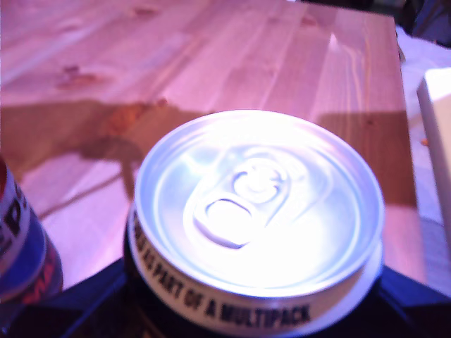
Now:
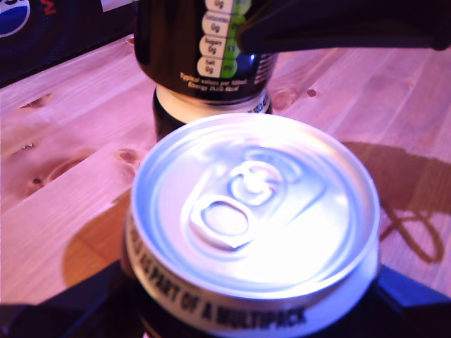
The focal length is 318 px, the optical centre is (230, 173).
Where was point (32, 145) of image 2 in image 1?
out of view
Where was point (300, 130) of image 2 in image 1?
moved
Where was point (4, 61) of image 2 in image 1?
out of view
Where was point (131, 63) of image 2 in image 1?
out of view
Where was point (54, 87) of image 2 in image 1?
out of view
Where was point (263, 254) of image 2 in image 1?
moved
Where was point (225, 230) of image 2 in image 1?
moved
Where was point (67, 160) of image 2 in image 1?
out of view
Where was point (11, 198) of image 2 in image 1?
out of view
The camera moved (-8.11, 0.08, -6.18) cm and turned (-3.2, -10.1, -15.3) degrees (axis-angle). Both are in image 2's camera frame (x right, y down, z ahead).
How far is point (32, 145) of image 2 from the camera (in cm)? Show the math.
Match in image 1: out of view, so can't triangulate
Depth by eye: about 26.6 cm
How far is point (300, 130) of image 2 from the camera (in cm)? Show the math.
Match in image 1: it moved, so can't triangulate
Depth by eye: about 9.4 cm
